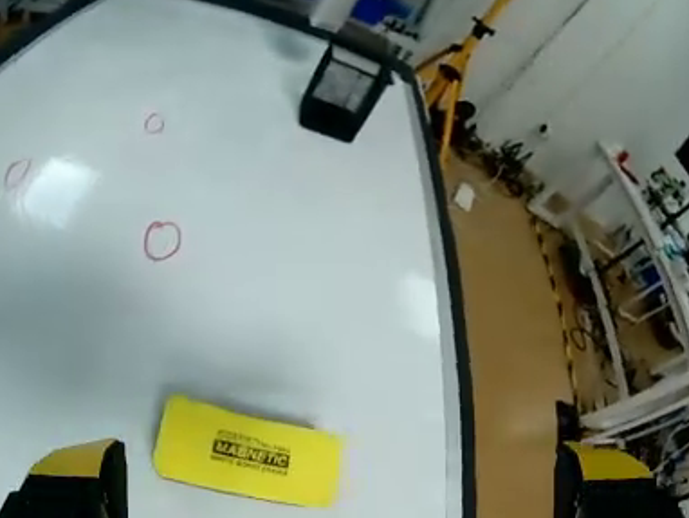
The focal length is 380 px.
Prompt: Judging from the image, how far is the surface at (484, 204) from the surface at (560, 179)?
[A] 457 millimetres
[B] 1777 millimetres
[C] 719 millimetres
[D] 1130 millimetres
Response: [C] 719 millimetres

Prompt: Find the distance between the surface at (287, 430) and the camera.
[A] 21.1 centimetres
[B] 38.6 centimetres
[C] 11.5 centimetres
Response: [A] 21.1 centimetres

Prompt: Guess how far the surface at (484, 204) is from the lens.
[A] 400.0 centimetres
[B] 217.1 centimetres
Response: [B] 217.1 centimetres

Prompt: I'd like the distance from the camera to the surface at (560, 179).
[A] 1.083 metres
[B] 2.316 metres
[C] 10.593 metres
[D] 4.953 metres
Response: [B] 2.316 metres

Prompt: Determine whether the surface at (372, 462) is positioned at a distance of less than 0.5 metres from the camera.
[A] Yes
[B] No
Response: [A] Yes

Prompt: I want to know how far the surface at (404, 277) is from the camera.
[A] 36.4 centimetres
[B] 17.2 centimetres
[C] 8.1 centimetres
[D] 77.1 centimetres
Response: [A] 36.4 centimetres

